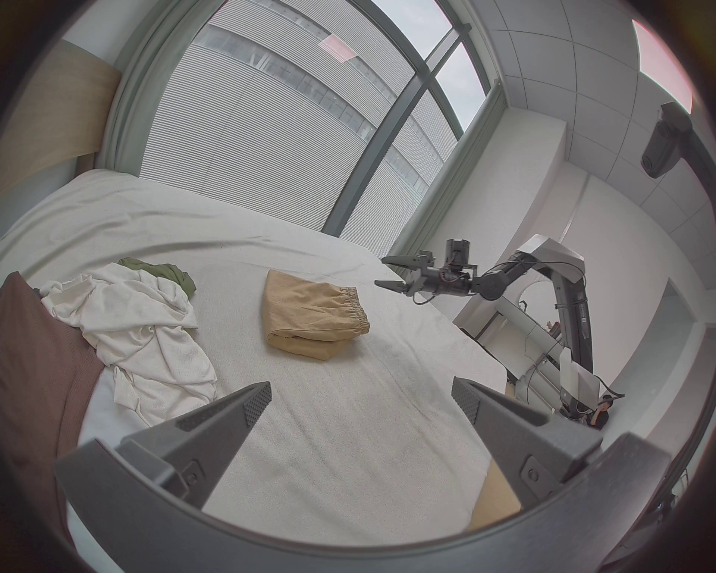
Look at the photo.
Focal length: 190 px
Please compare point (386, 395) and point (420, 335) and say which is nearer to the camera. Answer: point (386, 395)
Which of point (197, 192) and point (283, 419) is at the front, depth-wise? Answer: It looks like point (283, 419) is nearer.
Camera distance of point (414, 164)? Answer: It's roughly 1523 millimeters from the lens.
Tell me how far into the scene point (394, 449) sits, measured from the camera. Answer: Depth: 266 millimeters.
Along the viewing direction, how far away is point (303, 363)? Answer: Its depth is about 340 millimeters.
